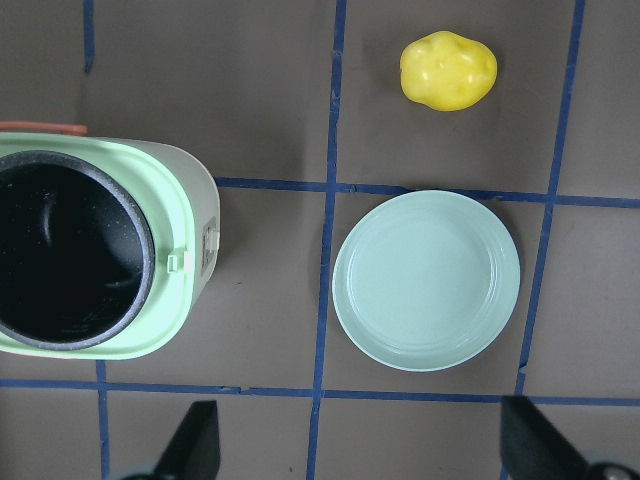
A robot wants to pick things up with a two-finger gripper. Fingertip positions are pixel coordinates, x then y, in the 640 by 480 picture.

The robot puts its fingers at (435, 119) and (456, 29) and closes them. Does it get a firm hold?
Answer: Yes

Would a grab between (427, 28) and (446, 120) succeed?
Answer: Yes

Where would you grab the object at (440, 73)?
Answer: [[437, 121], [449, 25]]

